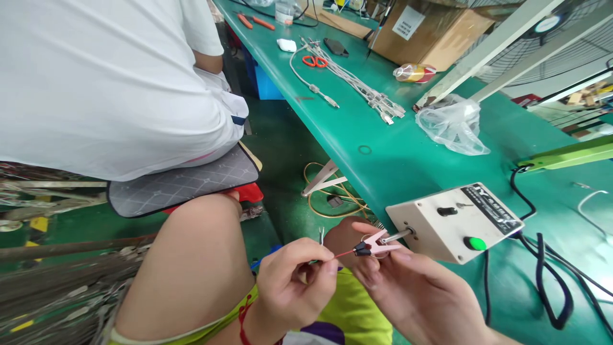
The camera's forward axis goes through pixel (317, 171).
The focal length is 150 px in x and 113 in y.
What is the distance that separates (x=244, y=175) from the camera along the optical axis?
0.49 m

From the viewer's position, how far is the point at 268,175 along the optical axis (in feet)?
3.56

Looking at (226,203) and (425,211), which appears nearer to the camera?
(425,211)

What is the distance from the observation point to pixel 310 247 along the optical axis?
0.14 metres

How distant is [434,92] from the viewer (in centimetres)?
41.9

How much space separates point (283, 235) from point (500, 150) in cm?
108.2

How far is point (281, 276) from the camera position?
0.443ft

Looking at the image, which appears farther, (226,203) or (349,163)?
(226,203)

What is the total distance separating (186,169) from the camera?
456mm

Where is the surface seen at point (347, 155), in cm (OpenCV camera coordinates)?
(5.8, -4.1, 29.2)

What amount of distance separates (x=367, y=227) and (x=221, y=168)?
1.559ft

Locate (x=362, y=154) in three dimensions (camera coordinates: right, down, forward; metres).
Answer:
(0.089, -0.045, 0.302)

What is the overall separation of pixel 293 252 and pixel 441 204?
19.9 cm

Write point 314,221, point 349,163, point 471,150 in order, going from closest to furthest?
point 349,163 < point 471,150 < point 314,221

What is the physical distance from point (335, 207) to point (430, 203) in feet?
2.82

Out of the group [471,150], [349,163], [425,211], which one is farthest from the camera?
[471,150]

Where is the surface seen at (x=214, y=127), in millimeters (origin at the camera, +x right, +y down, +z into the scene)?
(-244, -136, 350)

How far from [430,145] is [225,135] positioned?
0.54 metres

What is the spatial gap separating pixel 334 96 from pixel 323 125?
0.15 metres

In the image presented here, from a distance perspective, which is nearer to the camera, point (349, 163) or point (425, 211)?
point (425, 211)

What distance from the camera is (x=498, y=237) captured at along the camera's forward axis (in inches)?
7.56

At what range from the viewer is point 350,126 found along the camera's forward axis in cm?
34.0

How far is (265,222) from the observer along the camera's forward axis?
2.971 feet
